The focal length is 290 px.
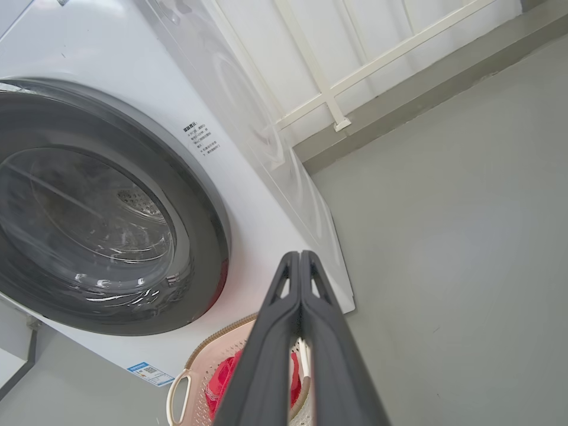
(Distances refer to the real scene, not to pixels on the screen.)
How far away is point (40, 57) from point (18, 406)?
1.70 m

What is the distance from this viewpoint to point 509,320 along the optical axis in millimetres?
462

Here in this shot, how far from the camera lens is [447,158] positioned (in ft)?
2.93

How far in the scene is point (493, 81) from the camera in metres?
1.08

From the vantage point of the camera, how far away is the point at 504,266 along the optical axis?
1.761 feet

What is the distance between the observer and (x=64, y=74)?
1.261ft

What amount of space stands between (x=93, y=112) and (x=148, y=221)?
0.736 feet

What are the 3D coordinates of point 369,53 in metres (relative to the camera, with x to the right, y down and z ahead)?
(0.367, -0.688, 1.298)

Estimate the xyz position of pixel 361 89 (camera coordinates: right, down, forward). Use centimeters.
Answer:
(36.5, -58.2, 141.5)

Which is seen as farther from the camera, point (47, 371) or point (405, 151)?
point (47, 371)

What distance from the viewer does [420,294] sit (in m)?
0.59

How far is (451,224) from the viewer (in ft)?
2.26

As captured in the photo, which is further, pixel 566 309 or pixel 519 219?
pixel 519 219

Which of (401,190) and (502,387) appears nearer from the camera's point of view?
(502,387)

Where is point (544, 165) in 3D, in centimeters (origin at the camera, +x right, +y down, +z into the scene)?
(61.1, -11.2, 66.6)

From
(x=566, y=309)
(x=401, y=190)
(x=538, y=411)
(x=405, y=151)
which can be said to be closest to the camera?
(x=538, y=411)

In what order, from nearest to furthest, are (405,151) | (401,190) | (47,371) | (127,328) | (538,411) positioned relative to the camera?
(538,411) < (127,328) < (401,190) < (405,151) < (47,371)

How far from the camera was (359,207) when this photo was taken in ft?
3.12

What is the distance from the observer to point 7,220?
506mm

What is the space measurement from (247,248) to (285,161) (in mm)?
258

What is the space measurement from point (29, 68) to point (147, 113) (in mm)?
151

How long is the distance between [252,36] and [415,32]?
67.0cm

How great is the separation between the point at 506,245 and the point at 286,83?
111.2 centimetres
